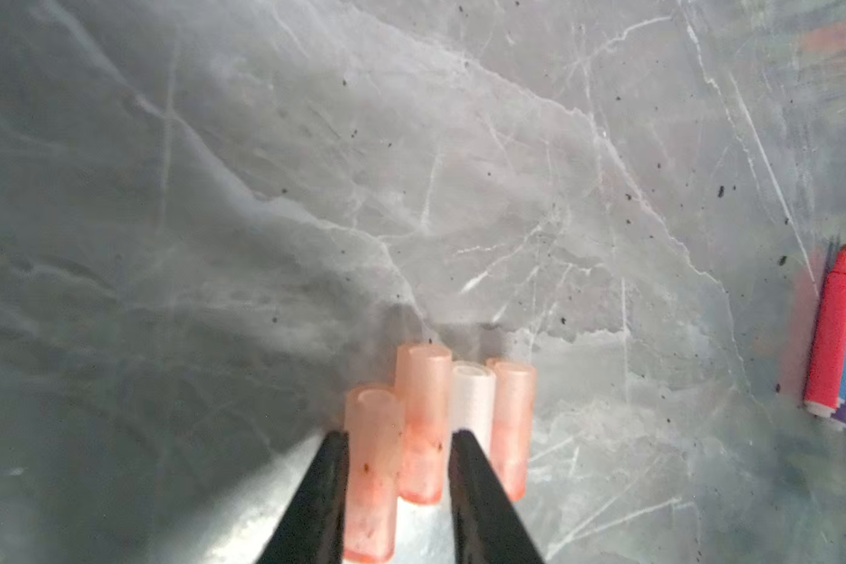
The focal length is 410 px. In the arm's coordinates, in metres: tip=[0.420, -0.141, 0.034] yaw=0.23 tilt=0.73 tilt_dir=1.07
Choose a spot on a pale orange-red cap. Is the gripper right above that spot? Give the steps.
Pale orange-red cap: at (423, 372)
Spot straight below the gripper: (387, 449)
Gap right in the image ~ 0.011 m
Gap up in the image ~ 0.016 m
Image right, in the arm's axes = (cos(yaw), sin(yaw)) = (cos(0.23), sin(0.23)) = (0.974, 0.228)
Image up, in the arm's axes = (-sin(yaw), cos(yaw)) = (-0.228, 0.974)
Move = gap right * image right + gap up * image up = 0.011 * (0.974, 0.228) + 0.016 * (-0.228, 0.974) = (0.007, 0.018) m
Goal = tip + move = (0.420, -0.141) + (0.007, 0.018) = (0.427, -0.123) m
Distance to move = sqrt(0.007**2 + 0.018**2) = 0.019 m
Lined up (within 0.02 m)? 0.019 < 0.02, so yes
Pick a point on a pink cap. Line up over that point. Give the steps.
Pink cap: at (516, 375)
Spot straight below the gripper: (387, 449)
Gap right in the image ~ 0.044 m
Gap up in the image ~ 0.010 m
Image right, in the arm's axes = (cos(yaw), sin(yaw)) = (cos(0.23), sin(0.23)) = (0.974, 0.228)
Image up, in the arm's axes = (-sin(yaw), cos(yaw)) = (-0.228, 0.974)
Move = gap right * image right + gap up * image up = 0.044 * (0.974, 0.228) + 0.010 * (-0.228, 0.974) = (0.041, 0.020) m
Goal = tip + move = (0.420, -0.141) + (0.041, 0.020) = (0.461, -0.121) m
Distance to move = sqrt(0.041**2 + 0.020**2) = 0.046 m
Lined up already (within 0.02 m)? 0.046 >= 0.02, so no
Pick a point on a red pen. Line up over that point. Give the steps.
Red pen: at (831, 342)
Spot straight below the gripper: (387, 449)
Gap right in the image ~ 0.365 m
Gap up in the image ~ -0.018 m, ignoring height (the point only appears above the landing spot because of the viewpoint)
Image right, in the arm's axes = (cos(yaw), sin(yaw)) = (cos(0.23), sin(0.23)) = (0.974, 0.228)
Image up, in the arm's axes = (-sin(yaw), cos(yaw)) = (-0.228, 0.974)
Move = gap right * image right + gap up * image up = 0.365 * (0.974, 0.228) + (-0.018) * (-0.228, 0.974) = (0.360, 0.066) m
Goal = tip + move = (0.420, -0.141) + (0.360, 0.066) = (0.780, -0.075) m
Distance to move = sqrt(0.360**2 + 0.066**2) = 0.366 m
Lined up already (within 0.02 m)? 0.366 >= 0.02, so no
